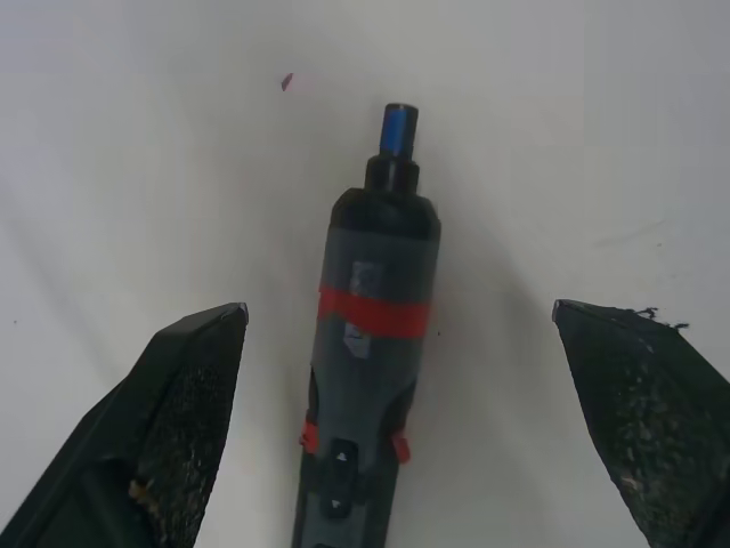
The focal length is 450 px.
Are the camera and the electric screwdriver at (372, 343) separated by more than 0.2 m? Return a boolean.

false

